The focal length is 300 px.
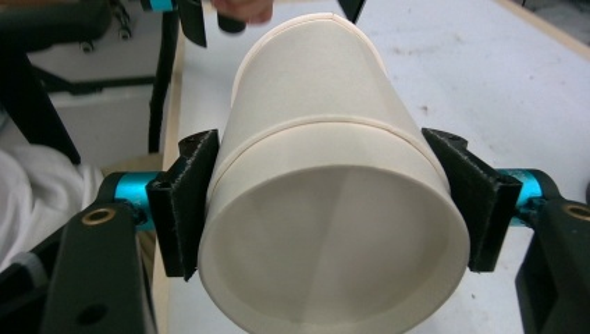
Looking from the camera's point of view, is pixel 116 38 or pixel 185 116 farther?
pixel 116 38

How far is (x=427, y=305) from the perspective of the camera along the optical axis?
7.9 centimetres

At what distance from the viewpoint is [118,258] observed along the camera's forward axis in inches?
2.15

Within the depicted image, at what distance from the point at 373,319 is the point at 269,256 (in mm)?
38

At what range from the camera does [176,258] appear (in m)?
0.074

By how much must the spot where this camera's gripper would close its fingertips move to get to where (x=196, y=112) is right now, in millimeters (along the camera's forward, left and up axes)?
(214, 114, 65)

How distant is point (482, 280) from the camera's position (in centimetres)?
20.5

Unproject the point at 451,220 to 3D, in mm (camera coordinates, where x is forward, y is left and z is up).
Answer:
(66, -34, -12)

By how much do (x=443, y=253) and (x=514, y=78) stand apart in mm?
388

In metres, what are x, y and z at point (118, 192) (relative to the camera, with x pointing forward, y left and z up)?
(0.070, 0.041, -0.006)

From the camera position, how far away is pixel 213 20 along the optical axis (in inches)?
18.55

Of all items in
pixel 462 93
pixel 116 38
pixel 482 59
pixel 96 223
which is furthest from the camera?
pixel 116 38

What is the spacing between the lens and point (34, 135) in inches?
16.95

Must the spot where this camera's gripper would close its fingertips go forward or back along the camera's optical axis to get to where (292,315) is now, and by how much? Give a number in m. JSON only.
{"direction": "back", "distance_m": 0.028}

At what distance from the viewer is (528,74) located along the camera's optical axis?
365 millimetres

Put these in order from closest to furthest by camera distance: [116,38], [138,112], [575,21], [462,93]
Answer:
1. [462,93]
2. [138,112]
3. [116,38]
4. [575,21]

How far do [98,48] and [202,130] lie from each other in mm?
1562

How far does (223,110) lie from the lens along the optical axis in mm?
327

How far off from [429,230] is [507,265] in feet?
0.637

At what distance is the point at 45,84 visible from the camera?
1.116 meters

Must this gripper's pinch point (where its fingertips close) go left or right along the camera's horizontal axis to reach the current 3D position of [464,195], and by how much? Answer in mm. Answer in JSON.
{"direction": "right", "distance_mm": 35}

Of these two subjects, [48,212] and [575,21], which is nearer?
[48,212]

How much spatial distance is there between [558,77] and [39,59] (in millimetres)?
1895

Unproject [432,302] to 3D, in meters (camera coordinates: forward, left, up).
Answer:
(0.078, -0.036, -0.035)

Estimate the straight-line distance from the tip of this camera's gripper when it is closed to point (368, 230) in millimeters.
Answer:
45

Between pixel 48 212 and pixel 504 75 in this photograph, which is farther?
pixel 504 75

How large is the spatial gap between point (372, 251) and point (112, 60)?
1.671 meters
